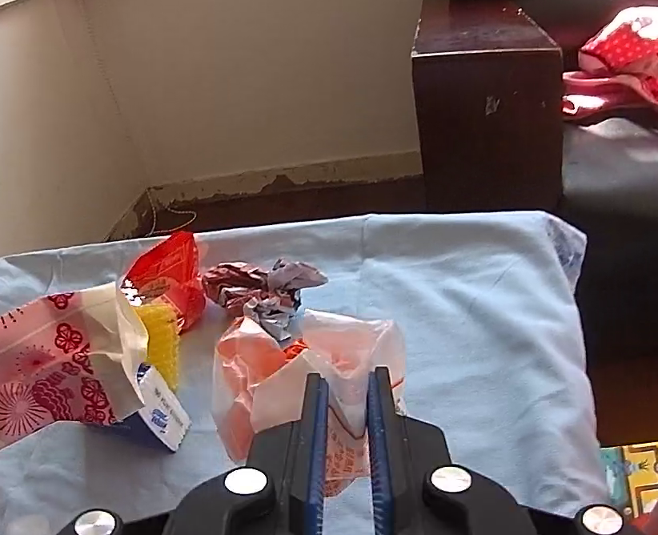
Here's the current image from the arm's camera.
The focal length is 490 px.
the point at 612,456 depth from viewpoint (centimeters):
36.9
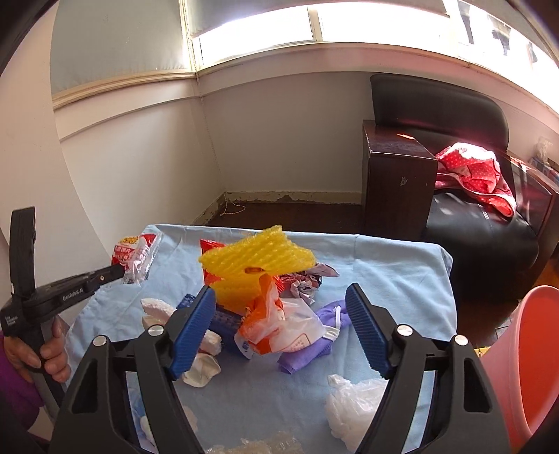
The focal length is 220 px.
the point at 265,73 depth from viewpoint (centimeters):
94.2
